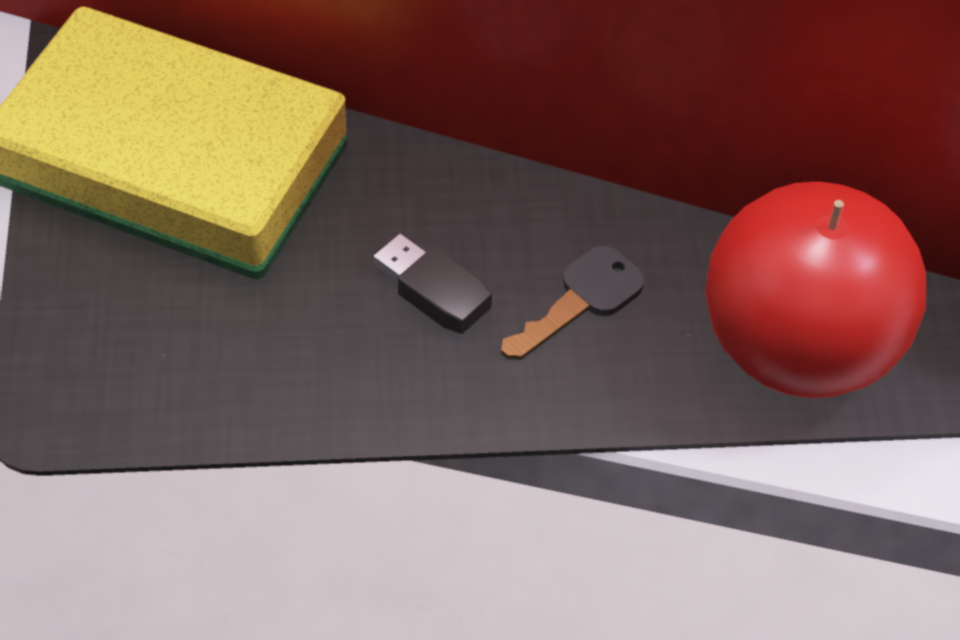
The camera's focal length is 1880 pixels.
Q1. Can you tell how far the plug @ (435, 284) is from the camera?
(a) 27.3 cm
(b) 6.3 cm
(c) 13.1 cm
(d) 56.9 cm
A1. d

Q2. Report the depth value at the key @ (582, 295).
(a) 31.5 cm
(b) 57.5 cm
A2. b

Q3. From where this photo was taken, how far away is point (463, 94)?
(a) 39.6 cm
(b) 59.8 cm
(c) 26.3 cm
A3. b

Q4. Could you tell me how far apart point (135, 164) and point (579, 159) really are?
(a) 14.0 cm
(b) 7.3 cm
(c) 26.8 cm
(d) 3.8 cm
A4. a

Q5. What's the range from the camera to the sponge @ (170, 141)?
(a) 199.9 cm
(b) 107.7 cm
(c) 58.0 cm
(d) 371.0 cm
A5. c

